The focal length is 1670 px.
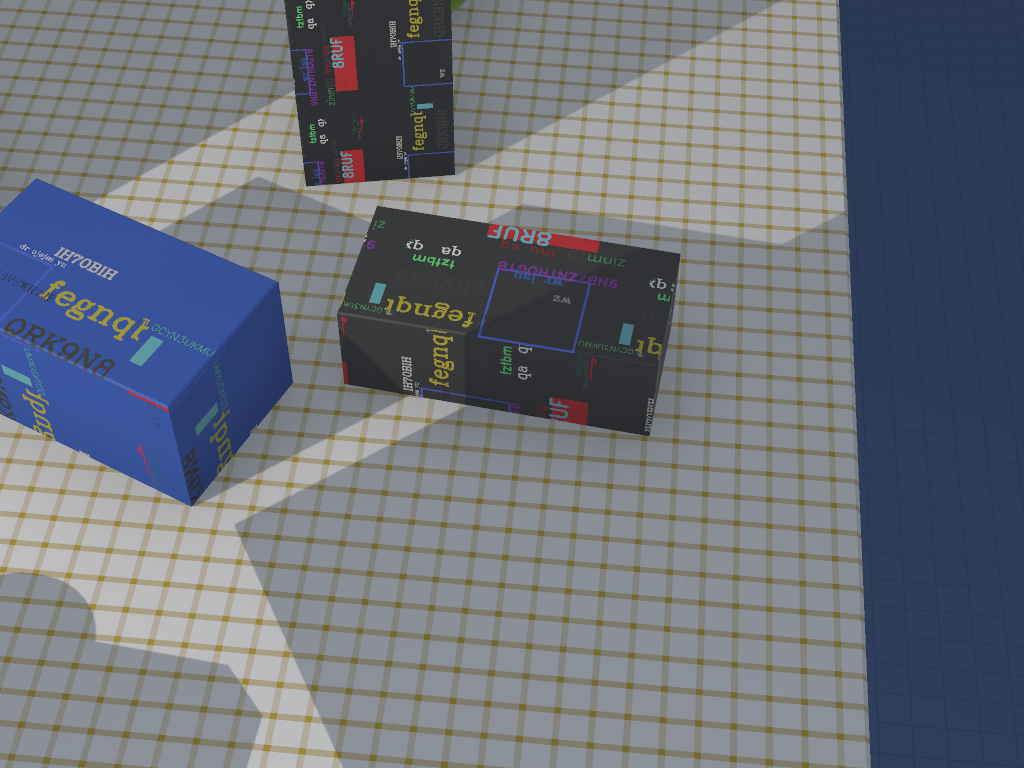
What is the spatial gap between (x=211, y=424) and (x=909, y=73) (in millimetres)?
1393

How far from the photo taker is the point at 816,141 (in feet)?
2.717

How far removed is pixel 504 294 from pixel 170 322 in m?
0.137

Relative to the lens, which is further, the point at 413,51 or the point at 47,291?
the point at 413,51

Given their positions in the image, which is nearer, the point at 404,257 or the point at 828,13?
the point at 404,257

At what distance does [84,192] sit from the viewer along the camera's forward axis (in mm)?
800

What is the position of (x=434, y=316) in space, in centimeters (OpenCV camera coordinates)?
(-3.2, -2.8, 68.9)

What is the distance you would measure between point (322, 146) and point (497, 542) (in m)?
0.223

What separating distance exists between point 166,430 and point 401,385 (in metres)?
0.113

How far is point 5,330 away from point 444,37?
0.232m

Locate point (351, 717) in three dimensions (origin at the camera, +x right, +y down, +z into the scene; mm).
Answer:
(-60, 125, 625)

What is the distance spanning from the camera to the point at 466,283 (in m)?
0.701

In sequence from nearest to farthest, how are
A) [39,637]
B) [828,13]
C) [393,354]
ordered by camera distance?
[39,637], [393,354], [828,13]

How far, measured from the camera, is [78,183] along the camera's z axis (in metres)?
0.804

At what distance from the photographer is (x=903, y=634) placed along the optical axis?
1427 millimetres

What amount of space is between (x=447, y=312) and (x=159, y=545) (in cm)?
15.0

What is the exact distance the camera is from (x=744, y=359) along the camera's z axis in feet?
2.422

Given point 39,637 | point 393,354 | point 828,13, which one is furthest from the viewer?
point 828,13

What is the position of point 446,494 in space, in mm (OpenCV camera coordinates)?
(-27, 46, 690)

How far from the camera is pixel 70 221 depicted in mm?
696

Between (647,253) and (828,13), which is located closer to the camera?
(647,253)

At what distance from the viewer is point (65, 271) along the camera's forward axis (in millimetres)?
678

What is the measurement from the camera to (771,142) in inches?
32.57
